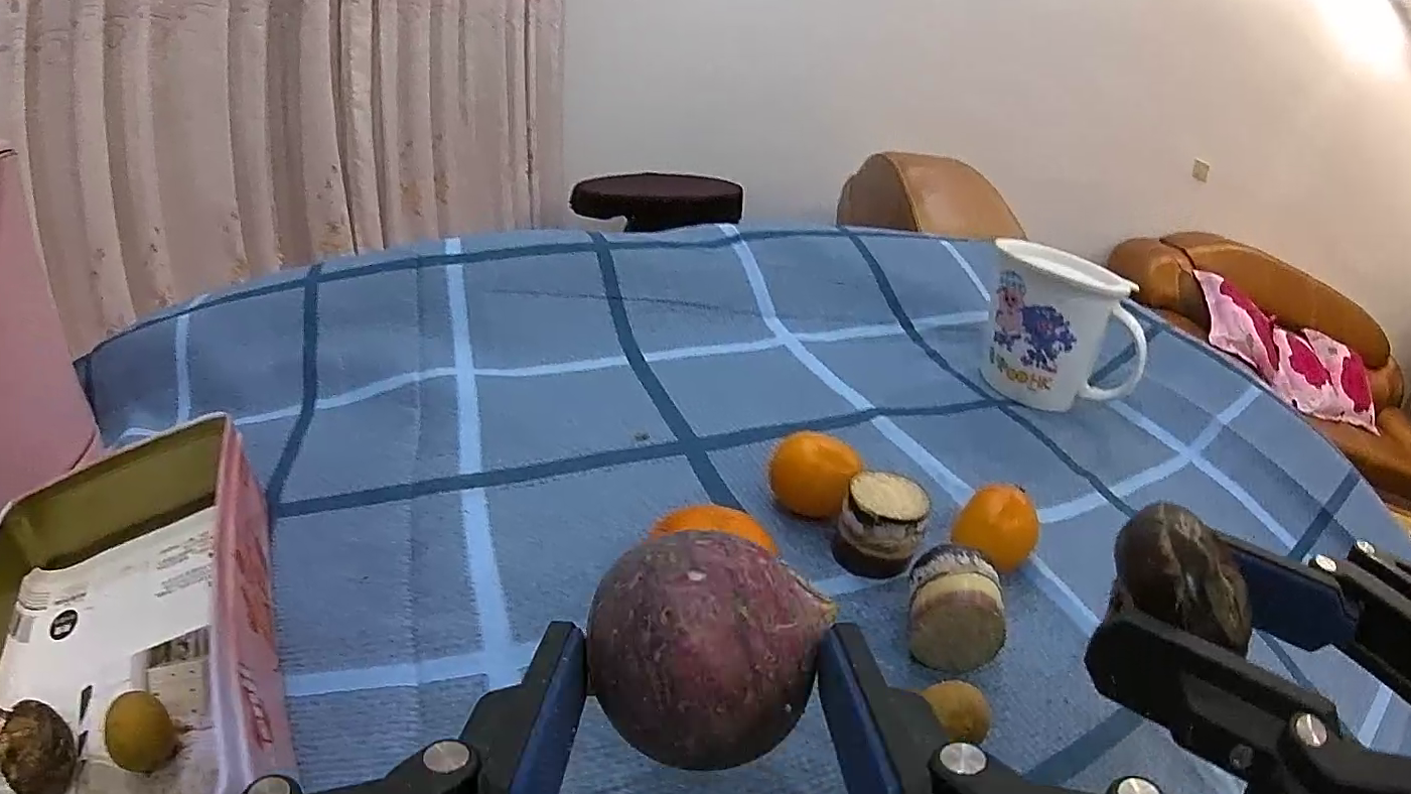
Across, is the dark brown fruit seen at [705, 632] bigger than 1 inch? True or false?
True

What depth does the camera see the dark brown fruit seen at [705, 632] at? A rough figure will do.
Roughly 4 inches from the viewpoint.

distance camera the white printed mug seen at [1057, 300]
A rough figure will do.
Around 13 inches.

